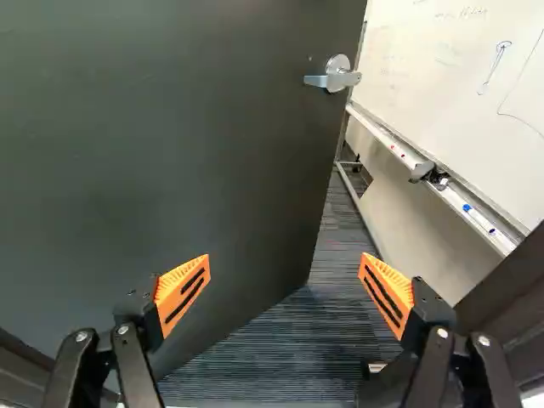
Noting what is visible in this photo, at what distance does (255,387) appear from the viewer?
808mm

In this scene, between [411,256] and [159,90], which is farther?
[411,256]

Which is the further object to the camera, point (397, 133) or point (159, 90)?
point (397, 133)

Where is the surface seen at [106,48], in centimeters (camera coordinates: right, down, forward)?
(-24.2, -23.0, 27.6)

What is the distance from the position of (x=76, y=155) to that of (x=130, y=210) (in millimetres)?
131

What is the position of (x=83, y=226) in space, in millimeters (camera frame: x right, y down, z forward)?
(-369, 26, 376)

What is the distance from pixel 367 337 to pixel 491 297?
838 mm

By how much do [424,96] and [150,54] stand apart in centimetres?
107.1

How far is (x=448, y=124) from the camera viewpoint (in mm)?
767

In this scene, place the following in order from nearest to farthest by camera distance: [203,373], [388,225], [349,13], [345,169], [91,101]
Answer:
1. [91,101]
2. [349,13]
3. [203,373]
4. [388,225]
5. [345,169]

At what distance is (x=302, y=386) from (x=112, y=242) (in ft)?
2.89

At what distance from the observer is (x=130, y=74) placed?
0.31 m

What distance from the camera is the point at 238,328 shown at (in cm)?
97.3

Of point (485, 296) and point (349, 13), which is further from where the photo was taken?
point (349, 13)

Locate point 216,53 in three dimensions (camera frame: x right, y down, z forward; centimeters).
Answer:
(-11.2, -28.2, 35.7)

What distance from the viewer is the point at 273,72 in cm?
43.2

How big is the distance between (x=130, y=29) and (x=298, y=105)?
349mm

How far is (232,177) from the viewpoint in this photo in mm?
512

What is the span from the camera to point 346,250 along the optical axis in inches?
54.36

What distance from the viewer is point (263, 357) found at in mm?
887

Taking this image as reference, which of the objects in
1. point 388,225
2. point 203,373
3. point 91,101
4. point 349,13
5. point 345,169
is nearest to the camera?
point 91,101

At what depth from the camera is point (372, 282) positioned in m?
0.16

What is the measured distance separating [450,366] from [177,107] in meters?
0.46
